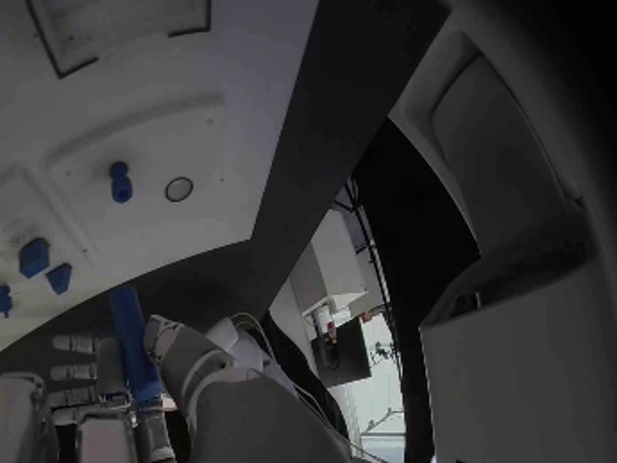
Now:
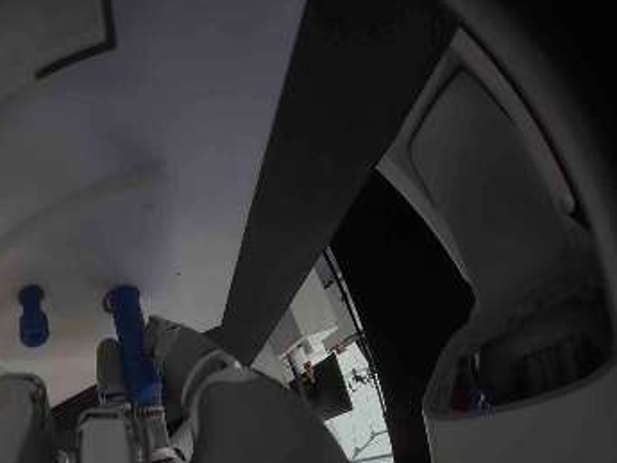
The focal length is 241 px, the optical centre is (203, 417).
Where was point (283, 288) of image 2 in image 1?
[307, 217]
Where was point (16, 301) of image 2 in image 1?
[108, 173]
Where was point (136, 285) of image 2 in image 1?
[192, 180]
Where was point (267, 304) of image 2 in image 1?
[292, 230]
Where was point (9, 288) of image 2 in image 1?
[105, 160]
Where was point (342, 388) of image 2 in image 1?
[363, 356]
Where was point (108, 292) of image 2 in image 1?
[171, 181]
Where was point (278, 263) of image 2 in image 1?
[302, 190]
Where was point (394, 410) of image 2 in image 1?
[410, 379]
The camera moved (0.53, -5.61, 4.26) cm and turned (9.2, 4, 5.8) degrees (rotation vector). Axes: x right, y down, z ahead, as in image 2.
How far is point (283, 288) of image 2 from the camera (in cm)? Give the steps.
Match in image 1: (307, 217)
Lens distortion: too large to triangulate
Depth by eye ≈ 23.7 cm
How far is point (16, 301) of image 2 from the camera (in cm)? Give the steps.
Match in image 1: (108, 173)
Lens distortion: too large to triangulate
Depth by eye ≈ 8.9 cm
